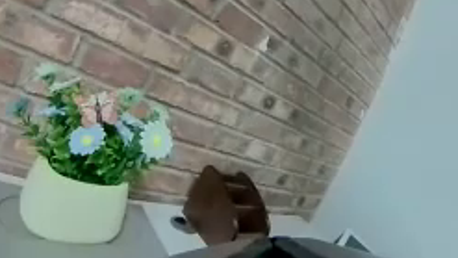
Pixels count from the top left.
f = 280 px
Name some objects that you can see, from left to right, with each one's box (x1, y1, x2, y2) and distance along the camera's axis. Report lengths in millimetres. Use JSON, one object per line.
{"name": "potted flower plant", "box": [11, 65, 172, 243], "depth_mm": 236}
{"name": "brown object", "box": [184, 165, 271, 245], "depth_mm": 493}

